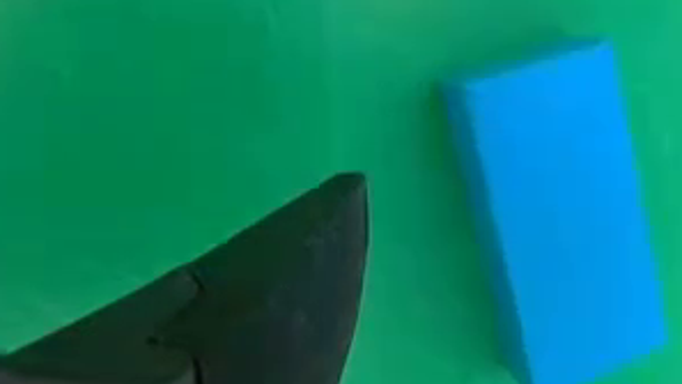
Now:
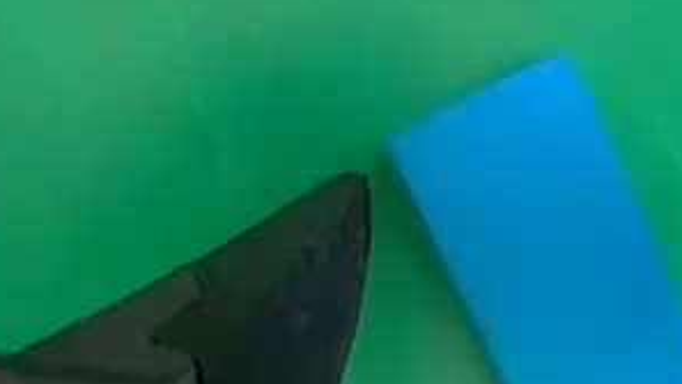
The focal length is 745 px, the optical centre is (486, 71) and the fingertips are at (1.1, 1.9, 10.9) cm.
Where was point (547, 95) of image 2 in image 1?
[587, 74]
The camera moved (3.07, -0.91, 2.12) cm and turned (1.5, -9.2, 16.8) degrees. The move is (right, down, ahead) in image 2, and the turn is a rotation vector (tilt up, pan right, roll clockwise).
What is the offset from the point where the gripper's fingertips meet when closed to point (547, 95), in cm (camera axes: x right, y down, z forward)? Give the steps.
In image 1: (587, 74)
Lens distortion: small
With the camera's turn undone = (587, 74) rotated by (-1.5, 9.2, -16.8) degrees = (710, 45)
Disparity in x = 710 - 547 = 163 px
Pixels from centre = 710 - 486 = 224 px
Depth = (focal length × move right - pixels from centre × move ahead) / disparity = (745 × 3.07 - 224 × 2.12) / 163 = (2287.15 - 474.88) / 163 = 1812.27 / 163 = 11.1 cm
Right of the camera = (x - centre x) × depth / focal length = (547 - 486) × 11.1 / 745 = 0.9 cm
Down from the camera = (y - centre y) × depth / focal length = (95 - 71) × 11.1 / 745 = 0.4 cm
Offset = (right, down, depth) - fingertips = (0.9, 0.4, 11.1) - (1.1, 1.9, 10.9) = (-0.2, -1.5, 0.2) cm
If I closed now, would that point be between the fingertips? maybe
